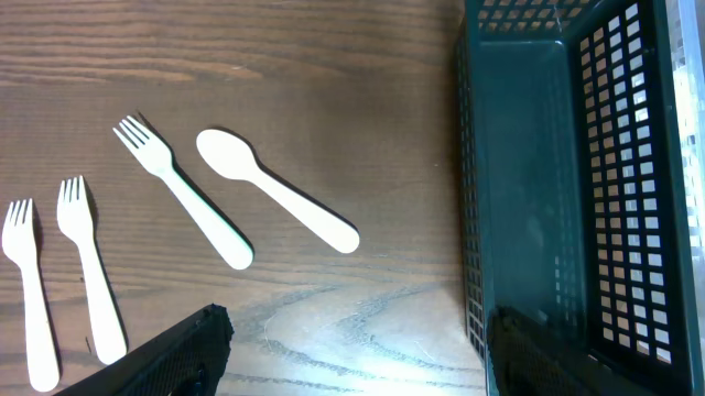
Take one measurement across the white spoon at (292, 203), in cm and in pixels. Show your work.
Real size ≈ 16.5 cm
Endpoints: (199, 133), (353, 249)
Size in pixels = √((353 - 199)² + (249 - 133)²) = 193 px
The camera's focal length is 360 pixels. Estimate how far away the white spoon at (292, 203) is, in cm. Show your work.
Depth = focal length × real size / size in pixels = 360 × 16.5 / 193 = 30.8 cm
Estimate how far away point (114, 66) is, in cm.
31.4
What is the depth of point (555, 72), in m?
0.310
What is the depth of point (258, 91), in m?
0.312
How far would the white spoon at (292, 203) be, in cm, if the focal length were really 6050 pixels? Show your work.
Depth = focal length × real size / size in pixels = 6050 × 16.5 / 193 = 517.2 cm
